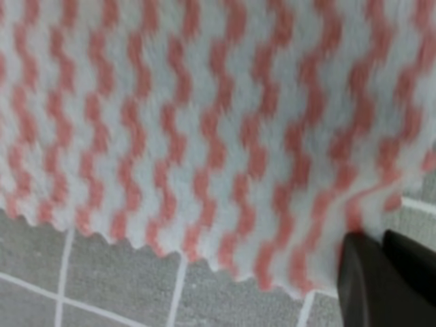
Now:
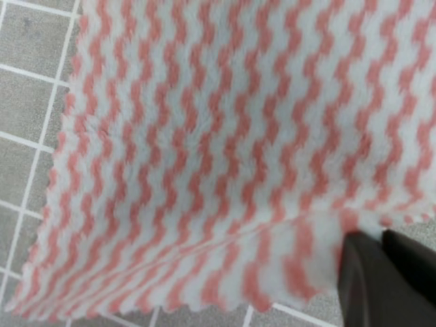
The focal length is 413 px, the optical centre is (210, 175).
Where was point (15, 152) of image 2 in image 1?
out of view
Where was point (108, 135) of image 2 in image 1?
out of view
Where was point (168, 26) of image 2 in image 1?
out of view
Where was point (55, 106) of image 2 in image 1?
out of view
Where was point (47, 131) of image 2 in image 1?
out of view
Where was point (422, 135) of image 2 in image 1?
out of view
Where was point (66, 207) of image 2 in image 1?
out of view
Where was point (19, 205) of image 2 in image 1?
out of view
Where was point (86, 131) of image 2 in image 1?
out of view
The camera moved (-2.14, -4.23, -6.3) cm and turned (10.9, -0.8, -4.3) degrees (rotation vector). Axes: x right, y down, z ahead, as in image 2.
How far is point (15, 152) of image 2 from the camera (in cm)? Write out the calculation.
Match in image 1: out of view, so can't triangulate
Estimated depth: about 24.0 cm
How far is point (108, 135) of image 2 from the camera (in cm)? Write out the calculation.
Match in image 1: out of view, so can't triangulate
Estimated depth: about 18.6 cm
